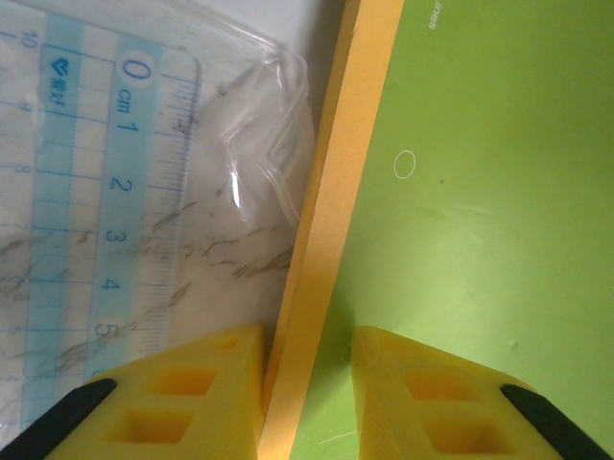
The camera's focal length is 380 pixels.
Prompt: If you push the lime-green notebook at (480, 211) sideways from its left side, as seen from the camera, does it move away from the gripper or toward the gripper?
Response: away from the gripper

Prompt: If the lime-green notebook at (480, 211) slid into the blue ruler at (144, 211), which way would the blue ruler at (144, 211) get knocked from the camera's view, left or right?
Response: left

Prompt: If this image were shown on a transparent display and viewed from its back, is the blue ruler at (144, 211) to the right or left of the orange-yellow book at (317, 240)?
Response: right

